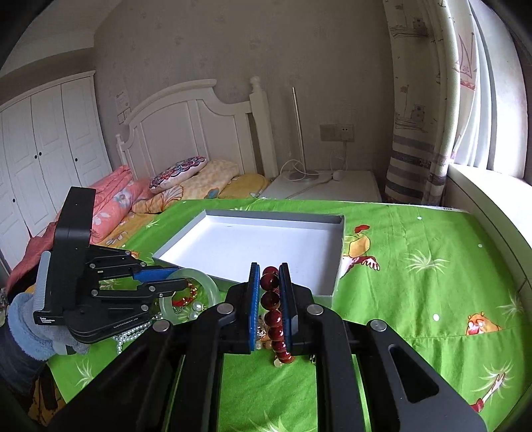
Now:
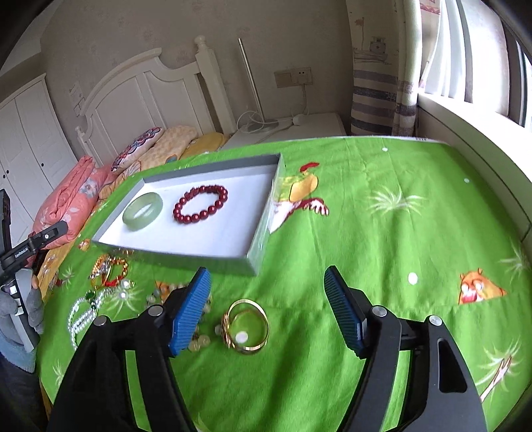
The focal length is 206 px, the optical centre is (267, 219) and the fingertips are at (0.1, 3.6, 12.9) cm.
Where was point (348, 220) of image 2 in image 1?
[393, 275]
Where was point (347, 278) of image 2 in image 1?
[394, 315]
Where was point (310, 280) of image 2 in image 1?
[368, 316]
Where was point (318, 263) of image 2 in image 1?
[374, 304]
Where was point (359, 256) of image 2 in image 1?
[401, 301]
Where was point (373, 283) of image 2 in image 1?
[410, 319]
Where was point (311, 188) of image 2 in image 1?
[366, 248]
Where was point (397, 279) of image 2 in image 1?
[426, 317]
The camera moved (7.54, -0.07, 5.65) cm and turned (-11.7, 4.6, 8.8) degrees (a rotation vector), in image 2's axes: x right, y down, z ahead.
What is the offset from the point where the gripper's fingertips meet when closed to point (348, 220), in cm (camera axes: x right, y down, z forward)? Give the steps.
Match in image 1: (393, 275)
Lens distortion: too large to triangulate
Depth by eye: about 19.8 cm
Right of the camera: about 8.3 cm
Down from the camera: about 0.1 cm
From the fingertips = (right, down, depth) - fingertips = (8.3, 0.1, 19.8) - (0.1, 3.6, 12.9) = (8.2, -3.5, 6.9) cm
Between the fingers? no
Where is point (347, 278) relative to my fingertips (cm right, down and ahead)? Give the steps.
Match in image 1: (394, 315)
Lens distortion: too large to triangulate
Depth by eye: about 15.3 cm
Right of the camera: about 6.5 cm
Down from the camera: about 4.8 cm
From the fingertips = (right, down, depth) - fingertips = (6.5, 4.8, 15.3) - (0.1, 3.6, 12.9) = (6.4, 1.2, 2.4) cm
Between the fingers? no
